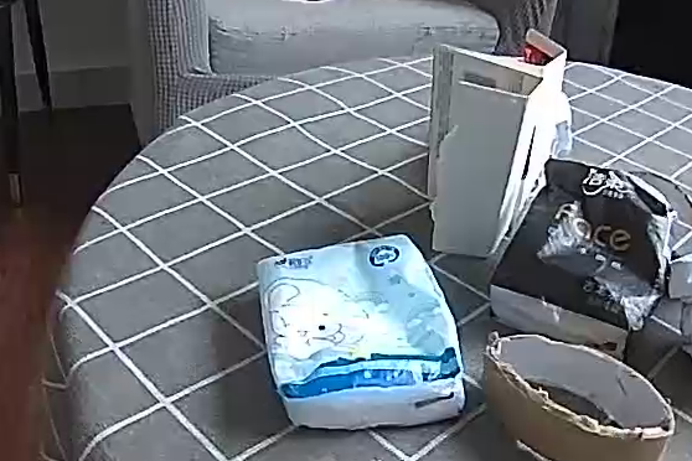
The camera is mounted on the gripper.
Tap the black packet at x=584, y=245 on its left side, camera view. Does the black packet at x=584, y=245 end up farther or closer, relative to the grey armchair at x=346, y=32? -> farther
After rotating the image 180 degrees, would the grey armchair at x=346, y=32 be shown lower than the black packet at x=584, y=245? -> yes
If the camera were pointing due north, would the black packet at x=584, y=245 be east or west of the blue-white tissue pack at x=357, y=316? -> east
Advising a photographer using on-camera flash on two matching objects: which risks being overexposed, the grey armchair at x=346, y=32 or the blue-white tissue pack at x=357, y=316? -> the blue-white tissue pack
